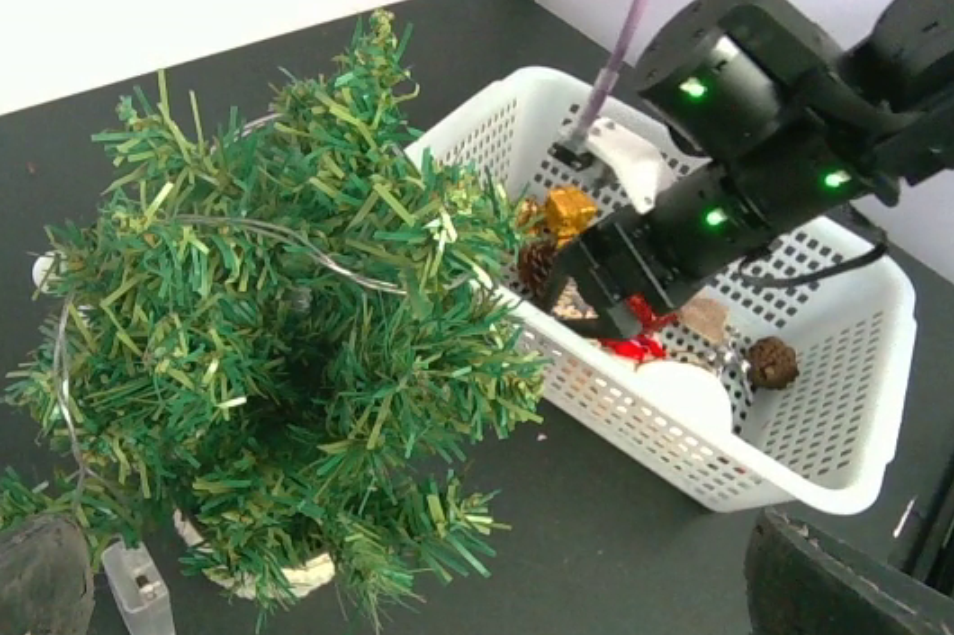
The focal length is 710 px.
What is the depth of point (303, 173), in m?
0.217
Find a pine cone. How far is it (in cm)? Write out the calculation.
Location: (771, 358)
Endpoints: (773, 337), (773, 387)
Size in the image = 387 − 337 = 50 px
Physical size ≈ 3.9 cm
Distance = focal length × physical size / size in the image = 710 × 3.9 / 50 = 55.4 cm
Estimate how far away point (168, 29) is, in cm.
62.5
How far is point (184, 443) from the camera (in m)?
0.222
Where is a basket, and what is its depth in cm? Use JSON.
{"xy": [812, 441], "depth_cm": 43.6}
